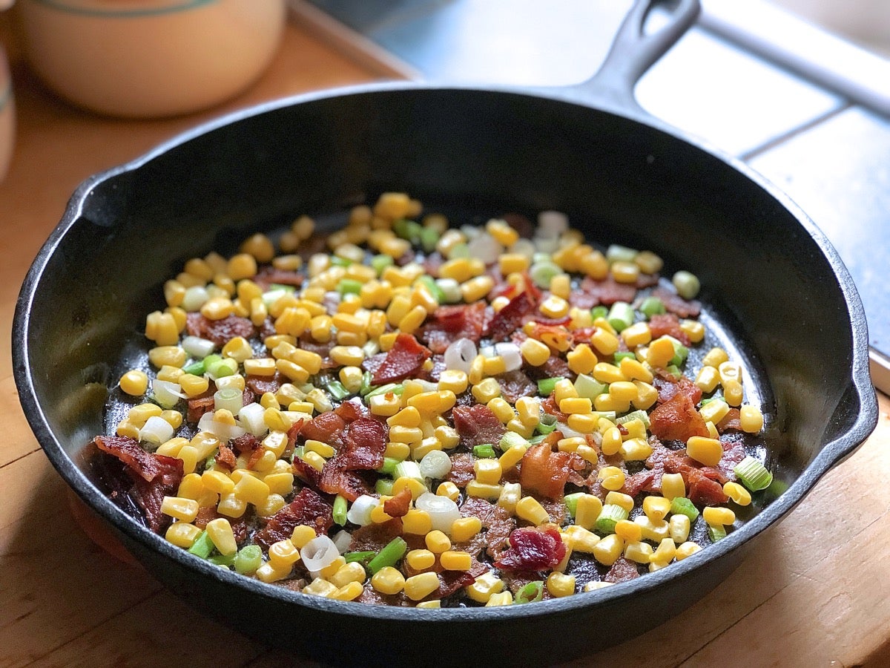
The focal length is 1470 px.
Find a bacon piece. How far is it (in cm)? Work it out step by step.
Pixel: (295, 517)
Opposite edges: (254, 539), (329, 503)
Size in the image = √((329 − 254)² + (539 − 503)²) = 83 px
True size ≈ 2.8 cm
Distance = focal length × true size / size in the image = 1470 × 2.8 / 83 = 49.6 cm
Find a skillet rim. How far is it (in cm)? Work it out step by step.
Pixel: (386, 611)
Opposite edges: (18, 368), (872, 387)
Size in the image = √((872 − 18)² + (387 − 368)²) = 854 px
True size ≈ 26.1 cm
Distance = focal length × true size / size in the image = 1470 × 26.1 / 854 = 44.9 cm
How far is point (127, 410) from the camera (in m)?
0.544
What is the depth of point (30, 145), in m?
0.678
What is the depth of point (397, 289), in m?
0.598
